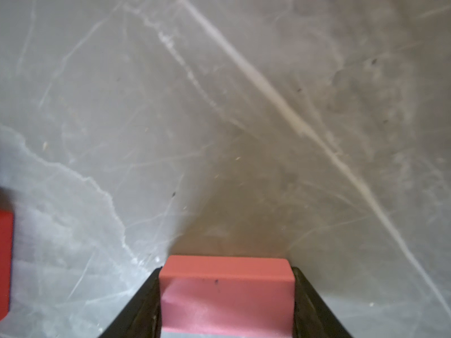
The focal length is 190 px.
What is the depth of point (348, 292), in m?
0.10
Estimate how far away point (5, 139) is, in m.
0.09
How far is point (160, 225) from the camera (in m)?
0.10
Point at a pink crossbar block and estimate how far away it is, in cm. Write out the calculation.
Position in the image: (231, 296)
Endpoints: (160, 294), (294, 298)
Span in pixels = √((294 - 160)² + (298 - 294)²) = 134 px
Physical span ≈ 5.6 cm
Depth = focal length × physical span / span in pixels = 190 × 5.6 / 134 = 7.9 cm
